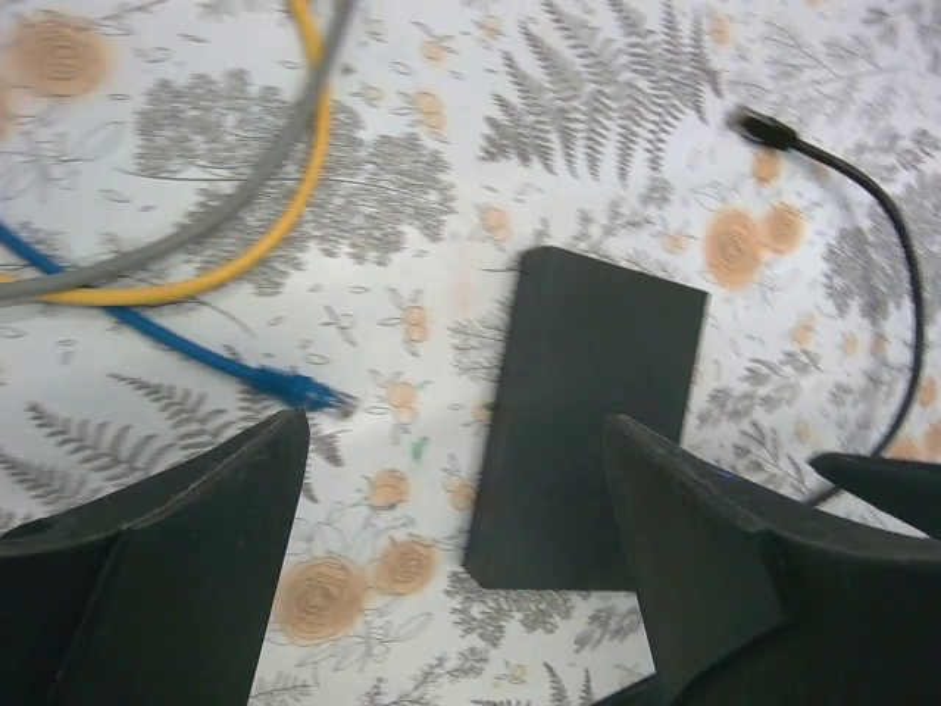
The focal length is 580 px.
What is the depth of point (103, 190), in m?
0.216
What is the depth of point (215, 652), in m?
0.096
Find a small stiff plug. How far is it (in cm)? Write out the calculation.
Pixel: (759, 128)
Edge pixels: (730, 117), (795, 143)
Span in the image = sqrt((795 - 730)^2 + (143 - 117)^2) = 70 px
Physical span: about 4.2 cm
Distance from the camera = focal length * physical span / span in the image = 580 * 4.2 / 70 = 34.8 cm
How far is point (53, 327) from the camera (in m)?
0.213
